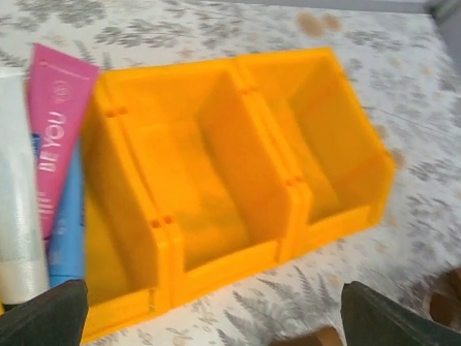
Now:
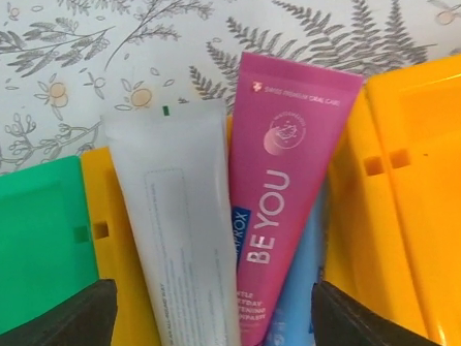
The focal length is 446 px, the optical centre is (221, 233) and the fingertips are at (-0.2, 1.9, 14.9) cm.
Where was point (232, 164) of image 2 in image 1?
[29, 106]
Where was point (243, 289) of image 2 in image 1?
[39, 187]
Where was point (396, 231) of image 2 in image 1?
[129, 157]
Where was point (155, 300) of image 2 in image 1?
out of view
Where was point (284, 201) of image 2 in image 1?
[63, 131]
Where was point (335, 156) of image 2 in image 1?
[88, 115]
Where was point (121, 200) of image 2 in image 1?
out of view
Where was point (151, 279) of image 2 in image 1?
out of view
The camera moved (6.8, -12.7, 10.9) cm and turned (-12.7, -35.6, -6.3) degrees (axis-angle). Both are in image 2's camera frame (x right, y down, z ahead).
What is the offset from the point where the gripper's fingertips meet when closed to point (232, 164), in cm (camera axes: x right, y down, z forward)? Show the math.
In image 1: (29, 106)
Lens distortion: small
Corrected for the turn = (29, 106) rotated by (12.7, 35.6, 6.3) degrees = (336, -8)
Disparity in y = -8 − 164 = -172 px
Pixels from centre = -8 − 233 = -241 px
Depth = (focal length × move down − pixels from centre × move ahead) ÷ disparity = (446 × (-12.7) − (-241) × 10.9) ÷ (-172) = (-5664.2 − (-2626.9)) ÷ (-172) = -3037.3 ÷ (-172) = 17.7 cm
Right of the camera = (x − centre x) × depth ÷ focal length = (232 − 221) × 17.7 ÷ 446 = 0.4 cm
Down from the camera = (y − centre y) × depth ÷ focal length = (164 − 233) × 17.7 ÷ 446 = -2.7 cm
From the fingertips = (right, down, depth) − fingertips = (0.4, -2.7, 17.7) − (-0.2, 1.9, 14.9) = (0.6, -4.6, 2.8) cm
Would closing now pinch that exact spot? no
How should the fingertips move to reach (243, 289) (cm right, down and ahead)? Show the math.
In image 1: (39, 187)
Lens distortion: small
Corrected for the turn = (39, 187) rotated by (12.7, 35.6, 6.3) degrees = (338, 80)
Disparity in y = 80 − 289 = -209 px
Pixels from centre = 80 − 233 = -153 px
Depth = (focal length × move down − pixels from centre × move ahead) ÷ disparity = (446 × (-12.7) − (-153) × 10.9) ÷ (-209) = (-5664.2 − (-1667.7)) ÷ (-209) = -3996.5 ÷ (-209) = 19.1 cm
Right of the camera = (x − centre x) × depth ÷ focal length = (243 − 221) × 19.1 ÷ 446 = 0.9 cm
Down from the camera = (y − centre y) × depth ÷ focal length = (289 − 233) × 19.1 ÷ 446 = 2.4 cm
From the fingertips = (right, down, depth) − fingertips = (0.9, 2.4, 19.1) − (-0.2, 1.9, 14.9) = (1.1, 0.5, 4.2) cm
Would closing now pinch that exact spot? no
